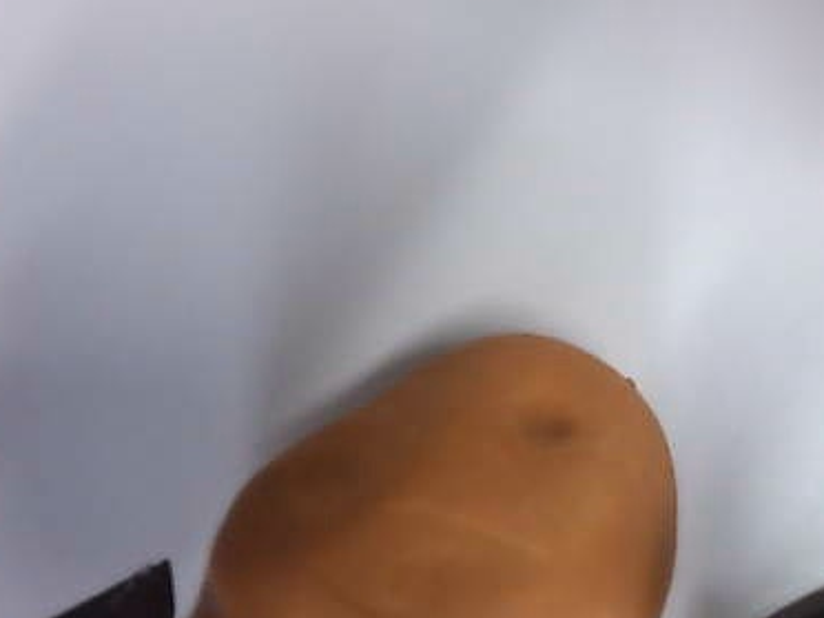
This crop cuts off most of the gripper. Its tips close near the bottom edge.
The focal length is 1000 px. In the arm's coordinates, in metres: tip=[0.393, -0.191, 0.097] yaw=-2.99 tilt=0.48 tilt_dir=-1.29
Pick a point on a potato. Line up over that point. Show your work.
Potato: at (424, 585)
Spot straight below the gripper: (522, 588)
Error right in the picture ≈ -0.013 m
Error up in the picture ≈ 0.000 m
Picture right, in the arm's axes = (cos(yaw), sin(yaw)) = (cos(-2.99), sin(-2.99)) = (-0.989, -0.151)
Picture up, in the arm's axes = (-sin(yaw), cos(yaw)) = (0.151, -0.989)
Move = error right × picture right + error up × picture up = -0.013 × (-0.989, -0.151) + 0.000 × (0.151, -0.989) = (0.013, 0.002) m
Target = tip + move = (0.393, -0.191) + (0.013, 0.002) = (0.406, -0.189) m
Length of the move = √(0.013² + 0.002²) = 0.013 m
Lined up before the move (within 0.02 m)? 0.013 < 0.02, so yes
